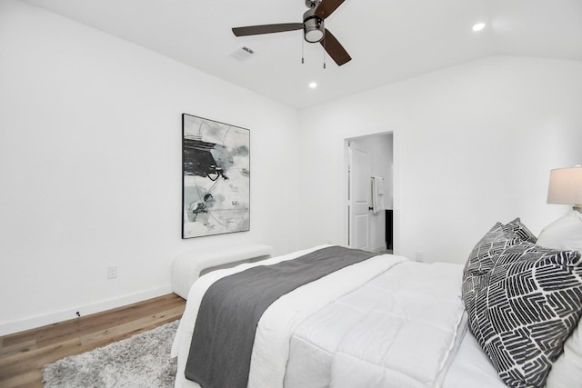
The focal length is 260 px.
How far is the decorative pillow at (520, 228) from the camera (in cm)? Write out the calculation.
Opposite edges: (514, 219), (535, 243)
Real size ≈ 18.9 cm
Size in the image = √((535 - 514)² + (243 - 219)²) = 32 px
Depth = focal length · real size / size in the image = 260 · 18.9 / 32 = 153.6 cm
